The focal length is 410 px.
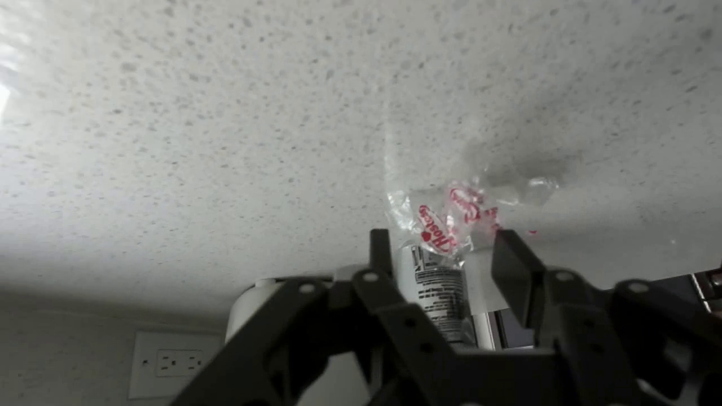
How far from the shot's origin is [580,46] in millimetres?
163

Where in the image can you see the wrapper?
(452, 217)

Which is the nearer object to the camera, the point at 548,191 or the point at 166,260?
the point at 548,191

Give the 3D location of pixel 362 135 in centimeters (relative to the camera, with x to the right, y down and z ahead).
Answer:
(0.0, -3.4, 20.7)

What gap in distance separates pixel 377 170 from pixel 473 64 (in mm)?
88

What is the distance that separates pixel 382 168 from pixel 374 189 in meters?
0.03

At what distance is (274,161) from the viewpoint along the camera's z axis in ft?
0.73

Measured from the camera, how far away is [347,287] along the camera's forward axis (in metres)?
0.13

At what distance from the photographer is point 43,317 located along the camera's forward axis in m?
0.45

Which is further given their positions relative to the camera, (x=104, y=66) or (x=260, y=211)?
(x=260, y=211)

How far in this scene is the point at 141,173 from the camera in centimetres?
22.2

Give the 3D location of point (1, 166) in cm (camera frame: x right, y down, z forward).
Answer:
(-17.9, -1.9, 20.4)

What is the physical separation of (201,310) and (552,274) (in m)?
0.48

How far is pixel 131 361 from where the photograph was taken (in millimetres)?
509

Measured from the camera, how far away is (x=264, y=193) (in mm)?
253

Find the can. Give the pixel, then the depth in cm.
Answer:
[437, 291], 31.9 cm

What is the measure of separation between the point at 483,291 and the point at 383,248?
42.4 centimetres

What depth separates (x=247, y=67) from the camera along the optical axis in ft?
0.53
